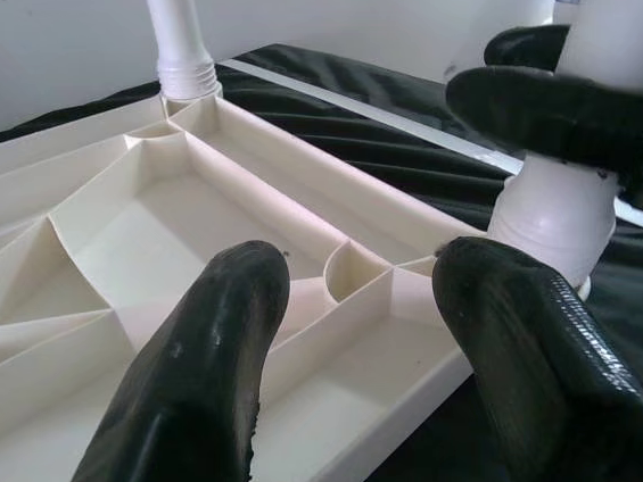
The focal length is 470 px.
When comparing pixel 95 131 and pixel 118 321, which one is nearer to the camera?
pixel 118 321

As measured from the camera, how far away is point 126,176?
0.303 m

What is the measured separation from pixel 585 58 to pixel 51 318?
23.5 cm

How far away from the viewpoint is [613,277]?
0.848 feet

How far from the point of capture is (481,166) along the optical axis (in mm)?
343

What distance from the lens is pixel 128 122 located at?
0.347 metres

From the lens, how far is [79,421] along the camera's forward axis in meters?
0.192

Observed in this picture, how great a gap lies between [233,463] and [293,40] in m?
0.647

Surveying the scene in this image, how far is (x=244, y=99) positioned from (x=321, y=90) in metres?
0.079

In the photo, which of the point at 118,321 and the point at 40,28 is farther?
the point at 40,28

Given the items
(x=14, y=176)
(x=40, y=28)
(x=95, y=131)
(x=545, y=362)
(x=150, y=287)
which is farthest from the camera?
(x=40, y=28)

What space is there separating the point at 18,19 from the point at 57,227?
0.885ft

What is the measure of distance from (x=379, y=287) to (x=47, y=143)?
0.252 m

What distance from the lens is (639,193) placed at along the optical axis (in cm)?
14.5

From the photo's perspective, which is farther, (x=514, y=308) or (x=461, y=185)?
(x=461, y=185)

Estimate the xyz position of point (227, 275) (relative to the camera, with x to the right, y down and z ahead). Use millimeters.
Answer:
(-16, 6, 79)

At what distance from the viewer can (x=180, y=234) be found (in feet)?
0.923

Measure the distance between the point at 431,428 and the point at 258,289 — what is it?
0.476 ft

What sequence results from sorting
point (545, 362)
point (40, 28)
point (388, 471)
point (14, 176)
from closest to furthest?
point (545, 362) < point (388, 471) < point (14, 176) < point (40, 28)

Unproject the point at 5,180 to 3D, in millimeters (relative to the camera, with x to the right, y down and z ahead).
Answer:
(-193, -37, 283)

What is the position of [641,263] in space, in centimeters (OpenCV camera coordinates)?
(18.6, 1.3, 26.5)

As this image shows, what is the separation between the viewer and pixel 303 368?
7.79 inches

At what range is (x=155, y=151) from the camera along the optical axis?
1.059ft
